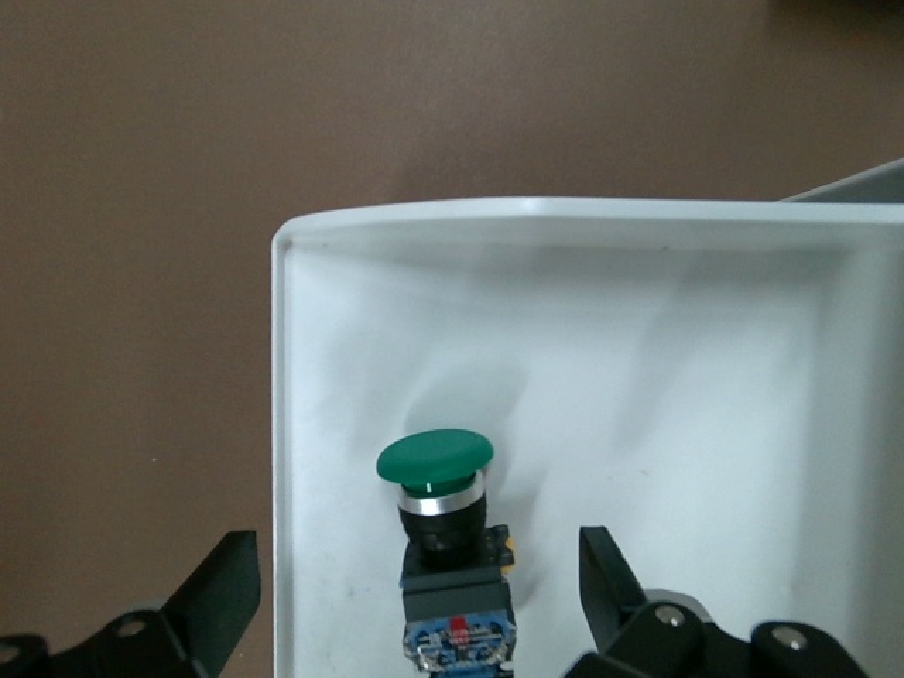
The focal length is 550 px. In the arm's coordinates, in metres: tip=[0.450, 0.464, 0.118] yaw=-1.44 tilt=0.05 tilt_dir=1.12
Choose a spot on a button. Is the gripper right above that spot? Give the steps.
Button: pixel (437, 526)
Where the gripper would land: (421, 530)
Gap right in the picture ≈ 0.004 m
Gap up in the picture ≈ 0.001 m
Picture right, in the arm's axes = (cos(yaw), sin(yaw)) = (cos(-1.44), sin(-1.44)) = (0.130, -0.991)
Picture up, in the arm's axes = (-sin(yaw), cos(yaw)) = (0.991, 0.130)
Move = gap right × picture right + gap up × picture up = 0.004 × (0.130, -0.991) + 0.001 × (0.991, 0.130) = (0.002, -0.004) m
New position = tip + move = (0.450, 0.464) + (0.002, -0.004) = (0.452, 0.460) m
Distance to move = √(0.002² + (-0.004)²) = 0.004 m
Lined up (within 0.02 m)? 0.004 < 0.02, so yes
